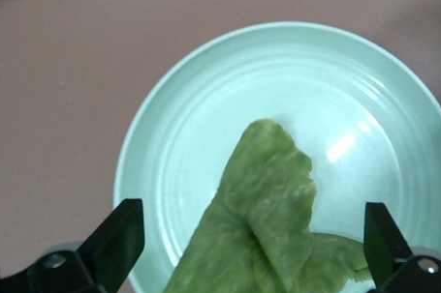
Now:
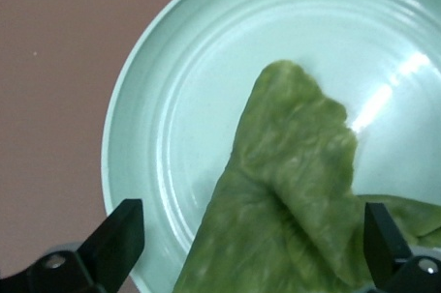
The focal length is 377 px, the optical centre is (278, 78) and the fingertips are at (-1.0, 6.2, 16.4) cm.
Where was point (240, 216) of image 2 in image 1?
[220, 241]
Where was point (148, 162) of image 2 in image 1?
[150, 188]
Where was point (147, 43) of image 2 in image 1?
[160, 92]
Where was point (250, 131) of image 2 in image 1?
[234, 173]
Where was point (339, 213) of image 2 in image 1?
[296, 246]
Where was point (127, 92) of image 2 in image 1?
[140, 130]
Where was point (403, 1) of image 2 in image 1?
[367, 78]
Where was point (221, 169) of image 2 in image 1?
[208, 201]
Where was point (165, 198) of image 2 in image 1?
[161, 219]
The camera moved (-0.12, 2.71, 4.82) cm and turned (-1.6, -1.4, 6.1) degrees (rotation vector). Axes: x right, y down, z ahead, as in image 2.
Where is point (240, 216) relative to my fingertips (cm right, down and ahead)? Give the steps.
Same point in image 1: (220, 241)
Lens distortion: small, but the parallax is too slight for a reliable depth
Estimated depth ≈ 16.0 cm
Right of the camera = (x − centre x) × depth / focal length = (240 − 278) × 16.0 / 377 = -1.6 cm
Down from the camera = (y − centre y) × depth / focal length = (216 − 78) × 16.0 / 377 = 5.9 cm
From the fingertips = (right, down, depth) − fingertips = (-1.6, 5.9, 16.0) − (-1.0, 6.2, 16.4) = (-0.6, -0.3, -0.4) cm
Between the fingers? yes
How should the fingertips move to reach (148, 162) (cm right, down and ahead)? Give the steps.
Same point in image 1: (150, 188)
Lens distortion: small
With the camera's turn undone = (150, 188) rotated by (1.6, 1.4, -6.1) degrees = (173, 188)
Parallax in y = 188 − 162 = 26 px
Pixels from centre = 188 − 78 = 110 px
Depth = (focal length × move down − pixels from centre × move ahead) / parallax = (377 × 2.71 − 110 × 4.82) / 26 = (1021.67 − 530.2) / 26 = 491.47 / 26 = 18.9 cm
Right of the camera = (x − centre x) × depth / focal length = (148 − 278) × 18.9 / 377 = -6.5 cm
Down from the camera = (y − centre y) × depth / focal length = (162 − 78) × 18.9 / 377 = 4.2 cm
From the fingertips = (right, down, depth) − fingertips = (-6.5, 4.2, 18.9) − (-1.0, 6.2, 16.4) = (-5.5, -2.0, 2.5) cm
Between the fingers? no
